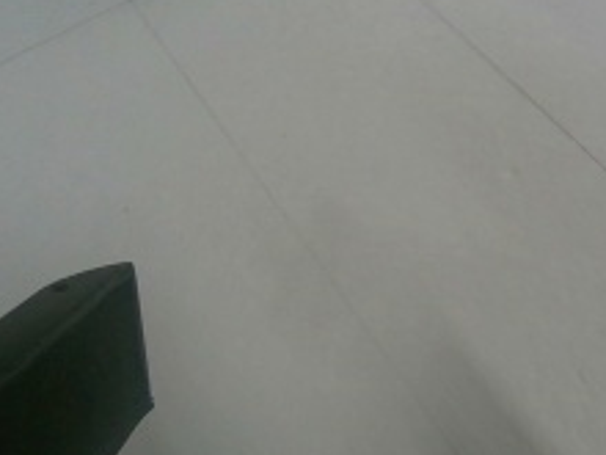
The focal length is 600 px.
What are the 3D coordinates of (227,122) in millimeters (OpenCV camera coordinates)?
(-26, -37, 218)

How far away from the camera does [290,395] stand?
166 mm

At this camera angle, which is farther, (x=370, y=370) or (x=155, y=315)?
(x=155, y=315)

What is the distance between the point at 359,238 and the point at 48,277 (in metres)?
0.10

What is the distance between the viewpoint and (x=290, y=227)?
0.19 m

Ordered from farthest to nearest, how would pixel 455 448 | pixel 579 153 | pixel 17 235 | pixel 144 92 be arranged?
pixel 144 92 > pixel 17 235 > pixel 579 153 > pixel 455 448

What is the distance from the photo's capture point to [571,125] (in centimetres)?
19.2

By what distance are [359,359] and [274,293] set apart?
0.03 metres

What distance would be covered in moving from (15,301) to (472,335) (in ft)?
0.46

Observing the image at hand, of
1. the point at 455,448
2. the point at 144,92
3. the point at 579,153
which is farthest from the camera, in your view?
the point at 144,92

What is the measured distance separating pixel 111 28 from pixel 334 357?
0.16 meters

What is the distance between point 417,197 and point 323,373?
0.06 metres

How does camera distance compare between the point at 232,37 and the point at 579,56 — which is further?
the point at 232,37

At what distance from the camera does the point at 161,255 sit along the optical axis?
19.6 centimetres

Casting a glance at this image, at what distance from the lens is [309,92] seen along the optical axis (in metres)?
0.22

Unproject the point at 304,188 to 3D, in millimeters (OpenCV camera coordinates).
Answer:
(1, -12, 198)

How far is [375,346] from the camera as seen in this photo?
6.63 inches

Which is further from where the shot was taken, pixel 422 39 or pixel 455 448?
pixel 422 39

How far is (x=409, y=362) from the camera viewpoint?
164 millimetres

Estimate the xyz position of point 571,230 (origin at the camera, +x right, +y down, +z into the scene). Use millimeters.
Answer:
(82, 1, 174)

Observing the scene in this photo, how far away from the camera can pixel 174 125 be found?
221 mm

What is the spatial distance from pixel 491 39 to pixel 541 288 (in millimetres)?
100

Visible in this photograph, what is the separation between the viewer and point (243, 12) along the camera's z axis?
0.24m
